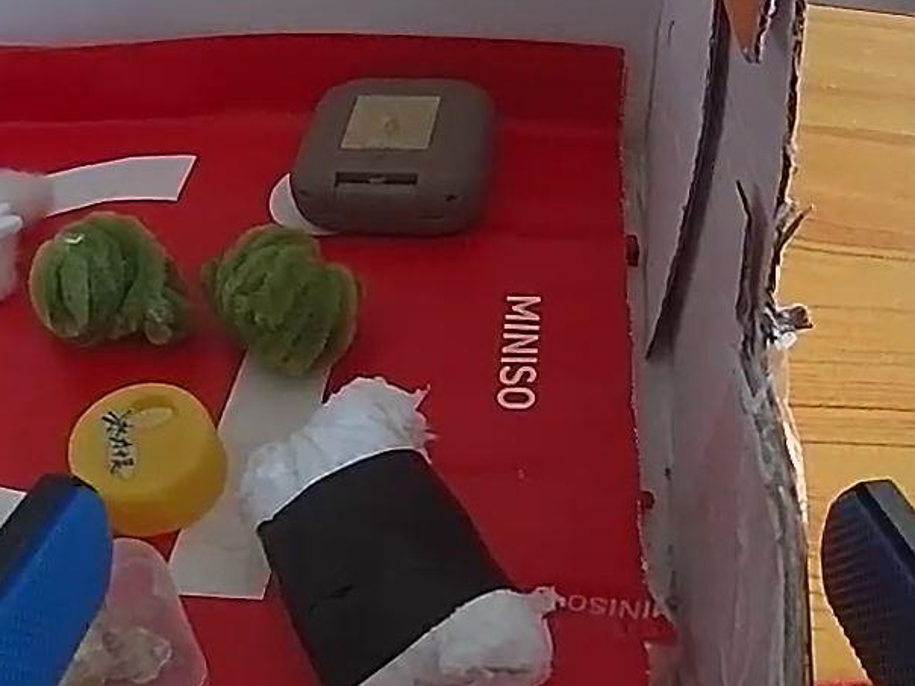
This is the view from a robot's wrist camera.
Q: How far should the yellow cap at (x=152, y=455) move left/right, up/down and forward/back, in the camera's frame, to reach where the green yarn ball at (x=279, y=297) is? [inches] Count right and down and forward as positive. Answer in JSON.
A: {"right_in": 0.8, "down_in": -1.1, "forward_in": 0.9}
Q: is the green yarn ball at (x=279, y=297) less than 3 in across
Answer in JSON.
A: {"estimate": true}
